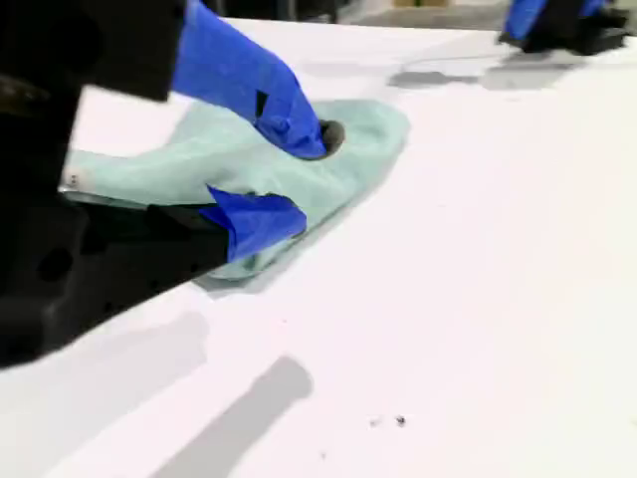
Can you tell how far pixel x=527, y=418 is from the camera?
=> Somewhere near 4.8 inches.
Can you tell how far pixel x=35, y=396 is from the camera?
=> Somewhere near 5.4 inches.
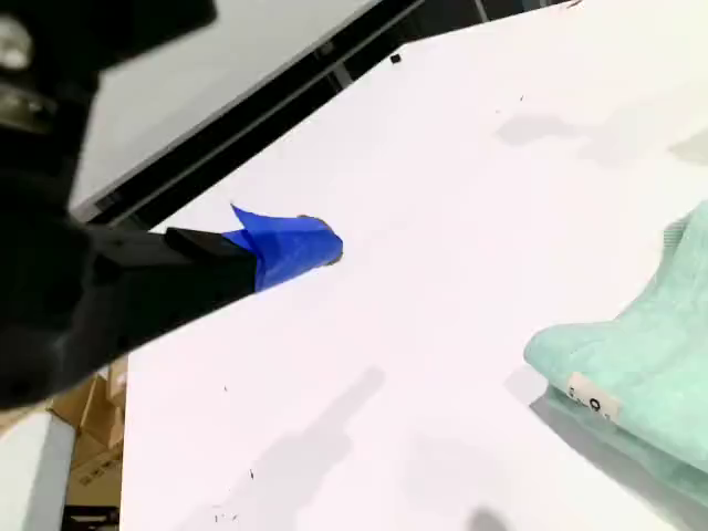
Can you tell how far pixel x=482, y=506 is from the camera?
=> Somewhere near 6.3 inches.
Can you tell how far pixel x=482, y=329 is from the camera?
=> Somewhere near 8.4 inches.
